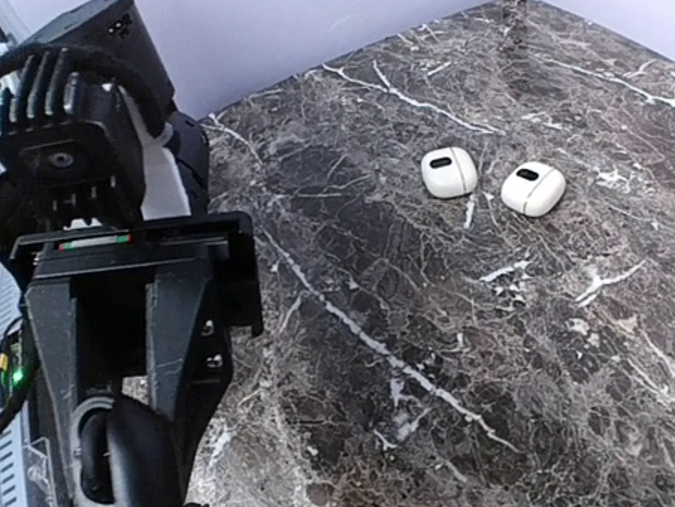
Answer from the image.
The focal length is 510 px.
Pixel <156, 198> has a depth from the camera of 18 cm.
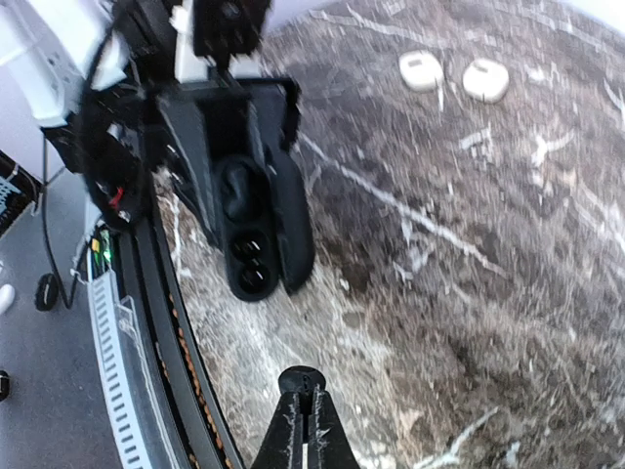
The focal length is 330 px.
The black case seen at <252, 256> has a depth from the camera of 14 cm.
